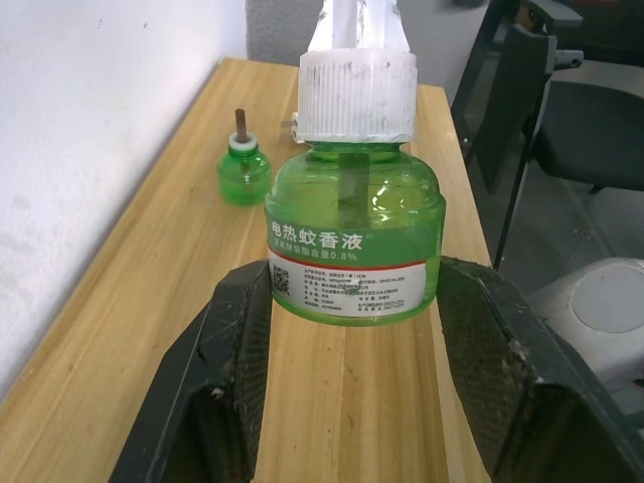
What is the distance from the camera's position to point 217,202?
0.318 m

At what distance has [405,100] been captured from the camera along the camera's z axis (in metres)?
0.080

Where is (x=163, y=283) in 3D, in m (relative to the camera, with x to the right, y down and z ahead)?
(-0.107, 0.029, 0.266)

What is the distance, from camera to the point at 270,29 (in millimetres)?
672

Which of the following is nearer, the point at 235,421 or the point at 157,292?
the point at 235,421

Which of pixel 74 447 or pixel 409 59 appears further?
pixel 74 447

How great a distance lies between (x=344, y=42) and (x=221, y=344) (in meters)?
0.061

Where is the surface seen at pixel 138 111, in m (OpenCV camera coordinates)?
(-0.150, -0.105, 0.322)

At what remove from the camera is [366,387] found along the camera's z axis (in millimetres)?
234

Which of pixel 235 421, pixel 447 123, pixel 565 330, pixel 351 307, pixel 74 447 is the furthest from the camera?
pixel 447 123

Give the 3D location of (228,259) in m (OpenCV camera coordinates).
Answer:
(-0.066, 0.014, 0.282)

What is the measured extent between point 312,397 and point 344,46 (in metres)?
0.199

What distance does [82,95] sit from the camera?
0.257m

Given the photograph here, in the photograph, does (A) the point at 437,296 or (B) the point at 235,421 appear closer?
(B) the point at 235,421

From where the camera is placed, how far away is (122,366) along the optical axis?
226 millimetres

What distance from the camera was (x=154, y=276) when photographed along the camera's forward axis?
26.9cm

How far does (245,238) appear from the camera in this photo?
296mm

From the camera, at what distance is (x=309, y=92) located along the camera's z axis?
82 mm

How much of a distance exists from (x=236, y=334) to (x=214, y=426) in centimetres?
1.4

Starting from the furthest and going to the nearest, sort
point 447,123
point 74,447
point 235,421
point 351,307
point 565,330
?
1. point 447,123
2. point 565,330
3. point 74,447
4. point 351,307
5. point 235,421

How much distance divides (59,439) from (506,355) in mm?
228

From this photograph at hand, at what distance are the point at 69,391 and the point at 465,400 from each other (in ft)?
0.722

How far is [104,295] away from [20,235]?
58 millimetres
